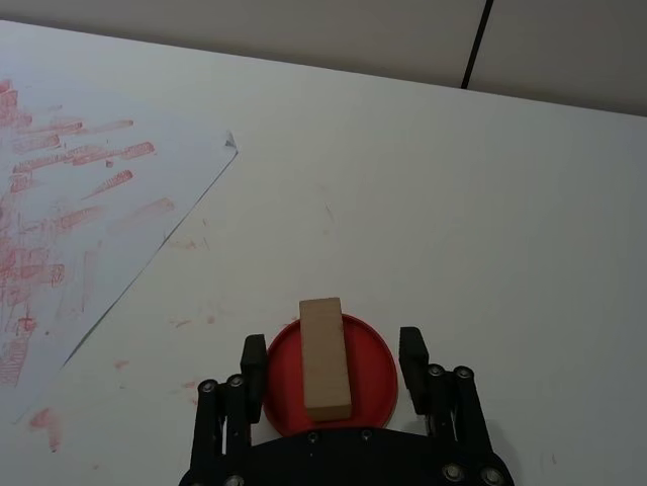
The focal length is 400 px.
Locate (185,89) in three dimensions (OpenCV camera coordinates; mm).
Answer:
(-111, -125, 322)

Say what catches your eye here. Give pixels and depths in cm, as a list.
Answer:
- stamp [324, 356]: 17.2 cm

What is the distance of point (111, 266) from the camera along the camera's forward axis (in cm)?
23.2

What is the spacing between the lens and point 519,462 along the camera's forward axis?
169 millimetres

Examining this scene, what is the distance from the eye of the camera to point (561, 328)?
7.94 inches

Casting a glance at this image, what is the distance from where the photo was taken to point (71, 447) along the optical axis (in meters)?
0.178

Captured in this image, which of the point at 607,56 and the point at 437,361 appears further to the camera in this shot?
the point at 607,56

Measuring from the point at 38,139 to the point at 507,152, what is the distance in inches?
13.39

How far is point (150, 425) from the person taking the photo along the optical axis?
0.183 meters

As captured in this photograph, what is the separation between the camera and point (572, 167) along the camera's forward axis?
0.260 metres

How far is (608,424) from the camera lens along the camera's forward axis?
6.94 inches

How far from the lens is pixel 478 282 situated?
0.218 m

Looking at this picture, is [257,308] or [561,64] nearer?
[257,308]

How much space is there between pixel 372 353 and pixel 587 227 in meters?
0.155

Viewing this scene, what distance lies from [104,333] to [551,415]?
0.732 ft

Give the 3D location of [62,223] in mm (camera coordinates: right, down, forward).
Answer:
(-165, -13, 251)

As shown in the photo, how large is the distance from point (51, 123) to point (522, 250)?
348mm

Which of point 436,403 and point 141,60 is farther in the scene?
point 141,60
